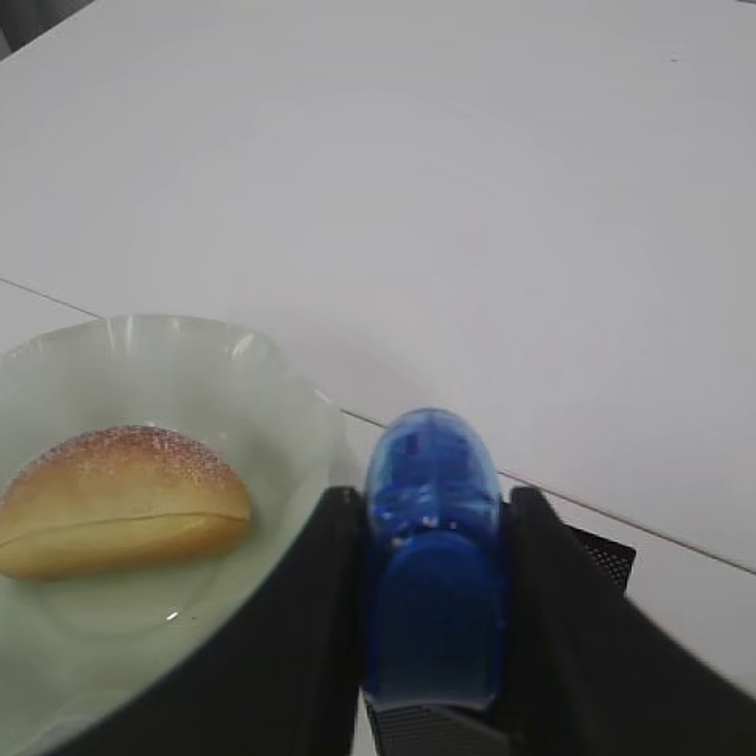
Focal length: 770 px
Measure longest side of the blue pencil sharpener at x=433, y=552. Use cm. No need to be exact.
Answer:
It measures roughly 4 cm.
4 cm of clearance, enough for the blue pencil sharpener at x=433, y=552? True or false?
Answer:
true
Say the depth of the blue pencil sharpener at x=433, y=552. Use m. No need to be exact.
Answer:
Looks like 0.09 m.
